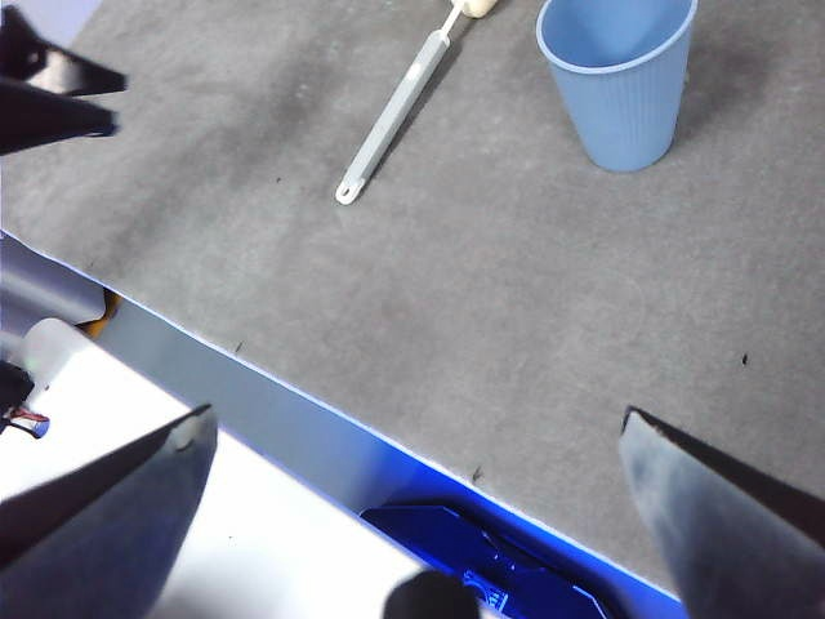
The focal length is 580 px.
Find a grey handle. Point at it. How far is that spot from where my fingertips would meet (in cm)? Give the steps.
Where the fingertips would meet: at (422, 419), depth: about 13.4 cm
Grey handle: at (436, 44), depth: about 47.7 cm
Forward = object depth - fingertip depth = 47.7 - 13.4 = 34.3 cm
Right of the fingertips: about 1.1 cm
Down from the fingertips: about -24.1 cm
Total distance = sqrt(forward^2 + right^2 + down^2) = sqrt(34.3^2 + 1.1^2 + (-24.1)^2) = 41.9 cm
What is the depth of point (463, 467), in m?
0.352
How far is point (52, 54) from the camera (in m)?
0.355
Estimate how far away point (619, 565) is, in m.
0.303
